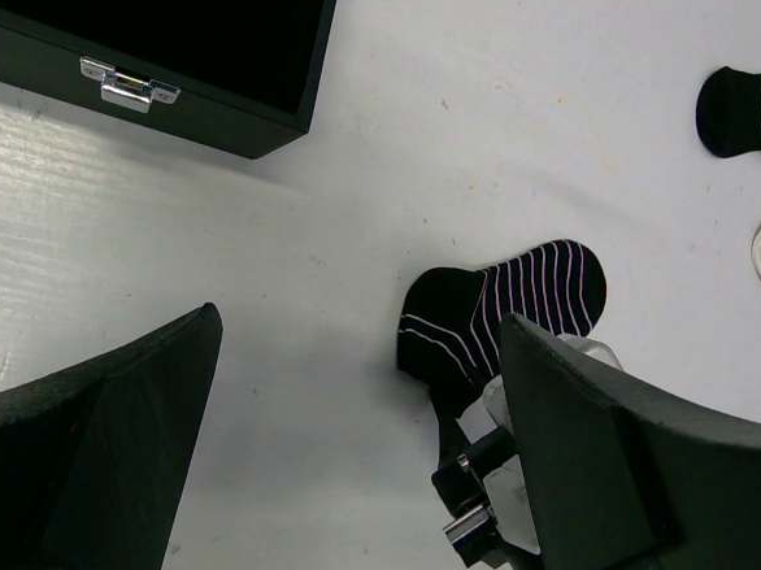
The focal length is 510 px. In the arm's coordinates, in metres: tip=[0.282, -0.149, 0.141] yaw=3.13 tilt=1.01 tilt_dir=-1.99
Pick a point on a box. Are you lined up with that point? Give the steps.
Box: pixel (196, 44)
Going straight down, the gripper lands at: (232, 296)
Offset right in the image: about -0.023 m
Offset up in the image: about 0.118 m
Image right, in the arm's axes = (cos(yaw), sin(yaw)) = (cos(3.13), sin(3.13)) = (-1.000, 0.012)
Image up, in the arm's axes = (-sin(yaw), cos(yaw)) = (-0.012, -1.000)
Move = offset right * image right + offset up * image up = -0.023 * (-1.000, 0.012) + 0.118 * (-0.012, -1.000) = (0.022, -0.118) m
Target = tip + move = (0.282, -0.149) + (0.022, -0.118) = (0.304, -0.267) m
Distance to move = sqrt(0.022^2 + (-0.118)^2) = 0.120 m
Lined up (within 0.02 m)? 0.120 >= 0.02, so no
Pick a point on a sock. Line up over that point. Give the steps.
Sock: pixel (552, 285)
Going straight down, the gripper lands at: (232, 296)
Offset right in the image: about 0.231 m
Offset up in the image: about 0.004 m
Image right, in the arm's axes = (cos(yaw), sin(yaw)) = (cos(3.13), sin(3.13)) = (-1.000, 0.012)
Image up, in the arm's axes = (-sin(yaw), cos(yaw)) = (-0.012, -1.000)
Move = offset right * image right + offset up * image up = 0.231 * (-1.000, 0.012) + 0.004 * (-0.012, -1.000) = (-0.231, -0.001) m
Target = tip + move = (0.282, -0.149) + (-0.231, -0.001) = (0.051, -0.150) m
Distance to move = sqrt((-0.231)^2 + (-0.001)^2) = 0.231 m
Lined up before moving (within 0.02 m)? 0.231 >= 0.02, so no
